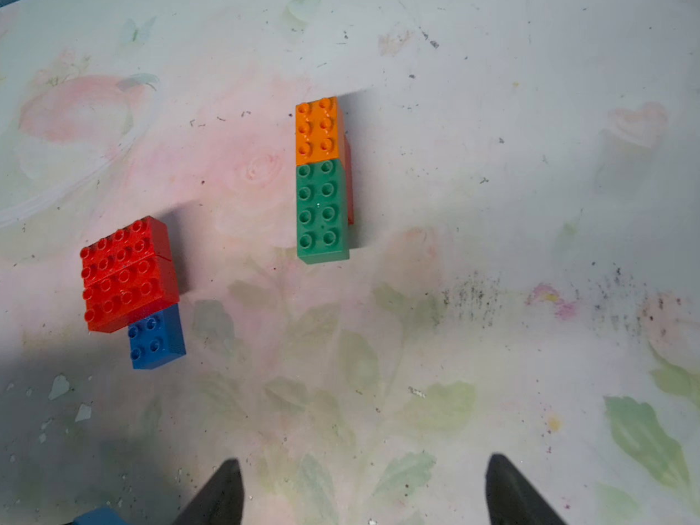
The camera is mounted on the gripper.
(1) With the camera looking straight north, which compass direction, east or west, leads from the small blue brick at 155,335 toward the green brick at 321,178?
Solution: east
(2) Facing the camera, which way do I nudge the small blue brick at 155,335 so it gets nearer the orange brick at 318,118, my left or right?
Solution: left
